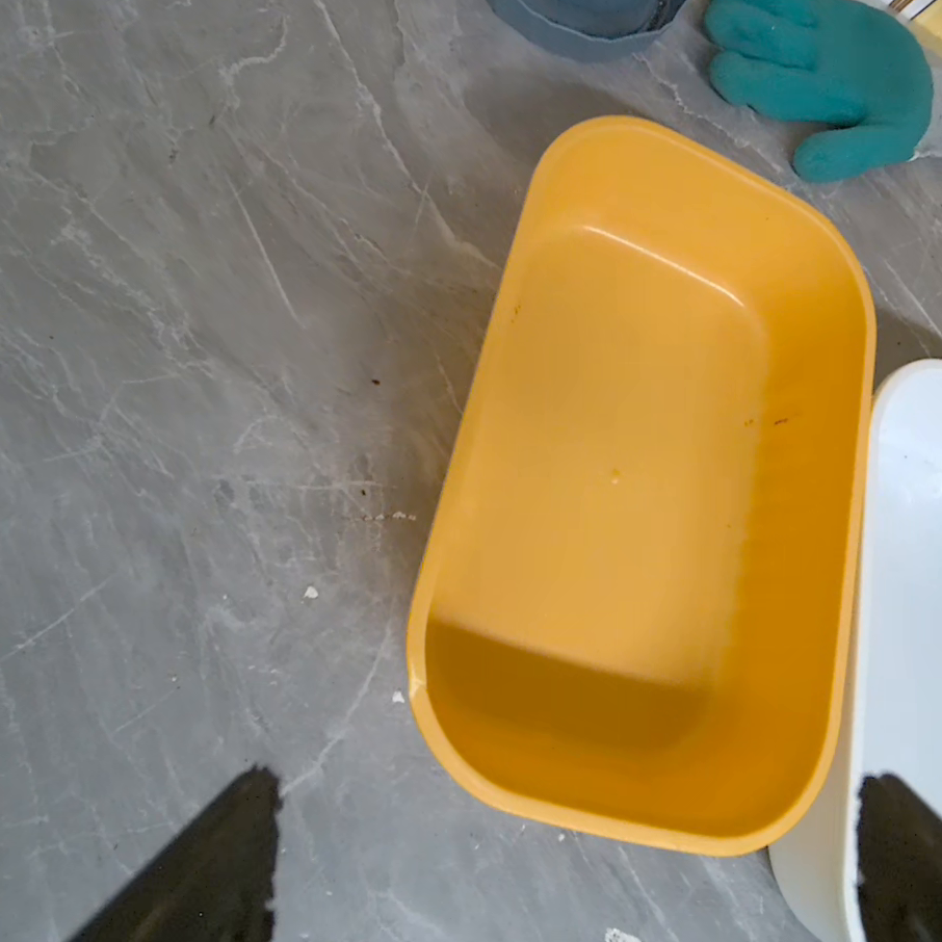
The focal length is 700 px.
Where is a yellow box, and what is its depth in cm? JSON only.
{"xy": [643, 485], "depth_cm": 31.8}
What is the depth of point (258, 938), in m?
0.094
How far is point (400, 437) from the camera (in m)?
0.288
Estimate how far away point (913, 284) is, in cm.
41.2
